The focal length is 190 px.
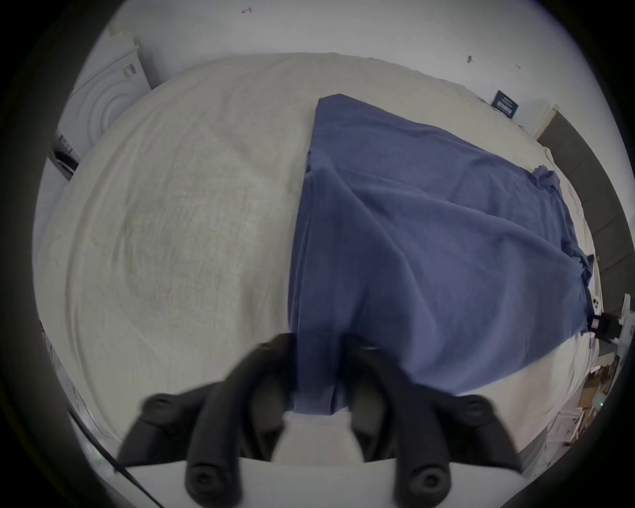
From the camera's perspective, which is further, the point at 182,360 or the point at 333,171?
the point at 333,171

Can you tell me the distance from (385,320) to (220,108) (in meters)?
0.354

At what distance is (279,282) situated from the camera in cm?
12.3

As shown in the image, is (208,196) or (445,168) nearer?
(208,196)

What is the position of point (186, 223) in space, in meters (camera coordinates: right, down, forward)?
(-0.114, -0.027, 0.136)

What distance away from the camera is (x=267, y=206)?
0.142 m

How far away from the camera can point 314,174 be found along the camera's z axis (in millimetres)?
170

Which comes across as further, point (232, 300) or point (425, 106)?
point (425, 106)

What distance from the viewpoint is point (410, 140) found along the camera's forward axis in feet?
0.681

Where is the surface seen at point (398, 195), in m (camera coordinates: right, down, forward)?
(0.080, -0.059, 0.171)

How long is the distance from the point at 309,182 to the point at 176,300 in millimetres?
151

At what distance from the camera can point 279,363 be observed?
0.317ft

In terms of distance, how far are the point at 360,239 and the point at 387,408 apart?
0.415 ft

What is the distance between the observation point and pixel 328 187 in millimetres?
169

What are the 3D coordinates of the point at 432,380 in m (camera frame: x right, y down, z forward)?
(0.104, 0.114, 0.125)

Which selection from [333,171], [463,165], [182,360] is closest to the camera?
[182,360]

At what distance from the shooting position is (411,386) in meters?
0.067

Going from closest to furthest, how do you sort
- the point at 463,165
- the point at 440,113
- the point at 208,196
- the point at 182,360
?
the point at 182,360
the point at 208,196
the point at 463,165
the point at 440,113

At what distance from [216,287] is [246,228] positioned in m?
0.049

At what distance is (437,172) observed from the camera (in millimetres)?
192

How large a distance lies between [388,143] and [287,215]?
0.170 m

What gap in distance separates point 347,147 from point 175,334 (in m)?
0.249

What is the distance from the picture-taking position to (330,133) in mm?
202
